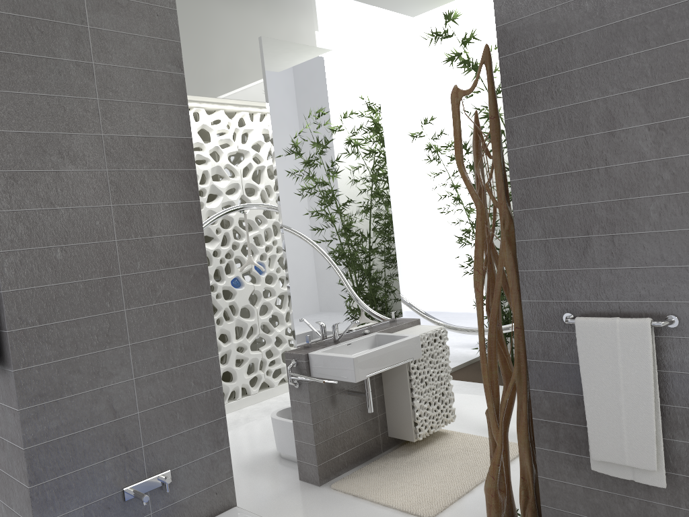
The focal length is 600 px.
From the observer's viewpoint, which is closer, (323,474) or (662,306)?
(662,306)

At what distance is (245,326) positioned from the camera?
6.32 metres

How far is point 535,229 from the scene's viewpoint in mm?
2565

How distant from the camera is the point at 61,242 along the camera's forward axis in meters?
2.12

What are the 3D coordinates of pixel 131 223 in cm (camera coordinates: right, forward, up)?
(-82, 231, 14)

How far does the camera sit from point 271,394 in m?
6.50

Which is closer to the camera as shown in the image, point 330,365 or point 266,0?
point 330,365

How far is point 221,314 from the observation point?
19.9 ft

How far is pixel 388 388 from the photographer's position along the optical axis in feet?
13.8

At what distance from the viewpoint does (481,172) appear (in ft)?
9.87

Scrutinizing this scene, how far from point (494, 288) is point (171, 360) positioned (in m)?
1.60

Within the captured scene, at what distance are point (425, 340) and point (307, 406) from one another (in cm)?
97

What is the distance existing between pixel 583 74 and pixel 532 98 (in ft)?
0.73

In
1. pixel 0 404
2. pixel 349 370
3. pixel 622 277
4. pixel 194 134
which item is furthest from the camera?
pixel 194 134

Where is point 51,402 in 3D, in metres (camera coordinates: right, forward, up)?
(-1.02, 2.07, -0.50)

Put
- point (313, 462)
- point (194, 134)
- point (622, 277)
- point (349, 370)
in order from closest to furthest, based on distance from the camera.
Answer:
point (622, 277)
point (349, 370)
point (313, 462)
point (194, 134)

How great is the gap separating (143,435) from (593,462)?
1.81m

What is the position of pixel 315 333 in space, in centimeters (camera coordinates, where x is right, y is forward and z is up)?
(-19, 395, -50)

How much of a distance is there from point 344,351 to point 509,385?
4.29 feet

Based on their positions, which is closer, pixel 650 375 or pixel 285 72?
pixel 650 375

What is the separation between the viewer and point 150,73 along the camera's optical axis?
2.39m

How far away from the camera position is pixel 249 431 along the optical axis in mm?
4977

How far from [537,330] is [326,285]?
68.1 inches
